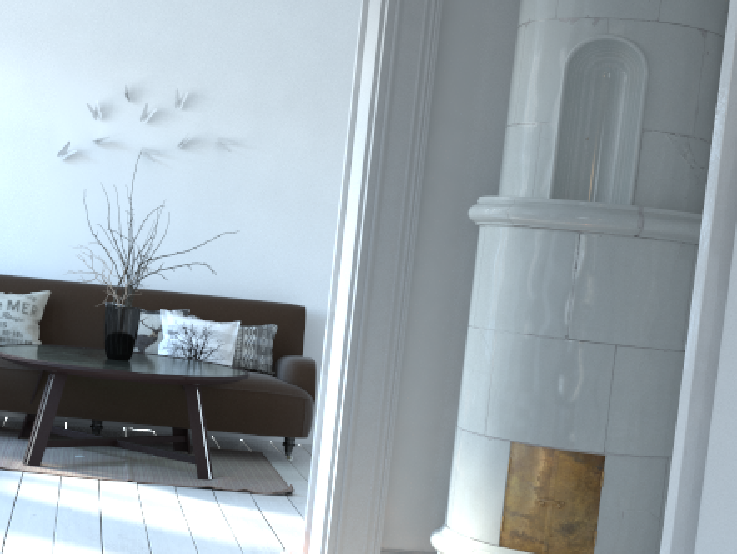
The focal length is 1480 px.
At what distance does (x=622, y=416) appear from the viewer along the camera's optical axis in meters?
4.34

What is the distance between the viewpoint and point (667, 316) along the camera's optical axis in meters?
4.38

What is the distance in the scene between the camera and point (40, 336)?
8233mm

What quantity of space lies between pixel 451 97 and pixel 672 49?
77 cm

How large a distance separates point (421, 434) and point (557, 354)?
2.34 feet

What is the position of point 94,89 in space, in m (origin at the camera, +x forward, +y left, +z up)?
(8.55, 1.59, 1.09)

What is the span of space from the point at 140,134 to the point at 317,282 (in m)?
1.36

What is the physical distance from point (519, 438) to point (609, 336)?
39 centimetres

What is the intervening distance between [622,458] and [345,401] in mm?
919

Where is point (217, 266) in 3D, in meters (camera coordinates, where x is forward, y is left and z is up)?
(8.72, 0.89, 0.06)

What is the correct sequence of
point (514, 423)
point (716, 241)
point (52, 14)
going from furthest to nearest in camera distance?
1. point (52, 14)
2. point (514, 423)
3. point (716, 241)

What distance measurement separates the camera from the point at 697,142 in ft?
14.7

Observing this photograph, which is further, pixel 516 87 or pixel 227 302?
pixel 227 302

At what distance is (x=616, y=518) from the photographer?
4.35 meters

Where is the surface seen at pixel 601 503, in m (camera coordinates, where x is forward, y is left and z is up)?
(4.34, -0.67, -0.65)

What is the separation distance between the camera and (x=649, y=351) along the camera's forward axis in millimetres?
4363

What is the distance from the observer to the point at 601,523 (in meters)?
4.34

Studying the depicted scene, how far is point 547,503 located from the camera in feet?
14.3

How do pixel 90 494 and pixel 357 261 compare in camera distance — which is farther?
pixel 90 494

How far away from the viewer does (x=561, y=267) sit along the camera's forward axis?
14.3 ft

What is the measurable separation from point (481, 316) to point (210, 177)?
4.39 meters

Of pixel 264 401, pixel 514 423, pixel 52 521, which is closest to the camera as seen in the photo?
pixel 514 423

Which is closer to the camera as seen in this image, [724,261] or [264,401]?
[724,261]
